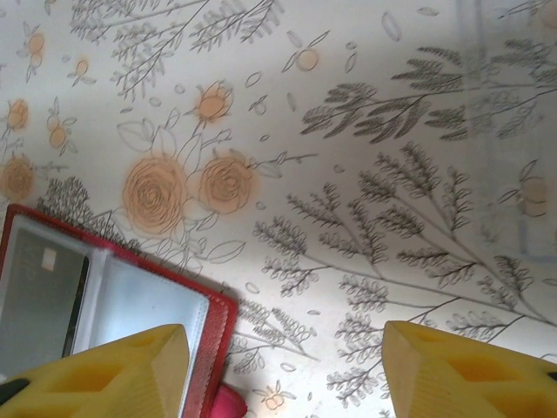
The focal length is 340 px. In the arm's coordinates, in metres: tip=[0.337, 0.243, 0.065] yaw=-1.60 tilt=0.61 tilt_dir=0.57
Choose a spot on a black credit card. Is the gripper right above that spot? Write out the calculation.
Black credit card: at (47, 278)
Going straight down, the gripper lands at: (329, 301)
Offset right in the image: about -0.158 m
Offset up in the image: about 0.004 m
Image right, in the arm's axes = (cos(yaw), sin(yaw)) = (cos(-1.60), sin(-1.60)) = (-0.029, -1.000)
Image up, in the arm's axes = (-sin(yaw), cos(yaw)) = (1.000, -0.029)
Move = offset right * image right + offset up * image up = -0.158 * (-0.029, -1.000) + 0.004 * (1.000, -0.029) = (0.009, 0.158) m
Goal = tip + move = (0.337, 0.243) + (0.009, 0.158) = (0.346, 0.401) m
Length of the move = sqrt(0.009^2 + 0.158^2) = 0.158 m
Lined up (within 0.02 m)? 0.158 >= 0.02, so no
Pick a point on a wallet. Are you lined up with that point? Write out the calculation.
Wallet: at (78, 292)
Going straight down, the gripper lands at: (329, 301)
Offset right in the image: about -0.133 m
Offset up in the image: about -0.002 m
Image right, in the arm's axes = (cos(yaw), sin(yaw)) = (cos(-1.60), sin(-1.60)) = (-0.029, -1.000)
Image up, in the arm's axes = (-sin(yaw), cos(yaw)) = (1.000, -0.029)
Move = offset right * image right + offset up * image up = -0.133 * (-0.029, -1.000) + (-0.002) * (1.000, -0.029) = (0.002, 0.133) m
Goal = tip + move = (0.337, 0.243) + (0.002, 0.133) = (0.339, 0.376) m
Length of the move = sqrt(0.002^2 + 0.133^2) = 0.133 m
Lined up (within 0.02 m)? 0.133 >= 0.02, so no
